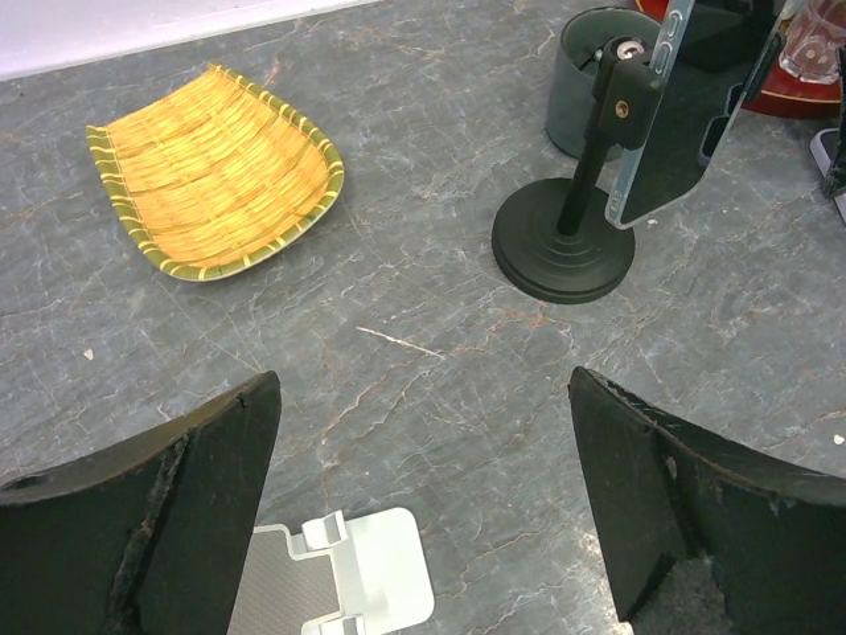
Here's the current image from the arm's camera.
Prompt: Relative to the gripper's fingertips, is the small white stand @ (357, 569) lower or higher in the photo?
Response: In the photo, the small white stand @ (357, 569) appears lower than the gripper's fingertips.

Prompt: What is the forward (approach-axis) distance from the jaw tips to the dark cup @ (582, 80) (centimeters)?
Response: About 30.1 centimeters along the axis.

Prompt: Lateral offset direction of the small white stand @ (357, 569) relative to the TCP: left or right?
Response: I'd say left.

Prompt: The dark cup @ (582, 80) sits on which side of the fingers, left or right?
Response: The answer is right.

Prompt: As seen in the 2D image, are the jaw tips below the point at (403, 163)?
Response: Yes.

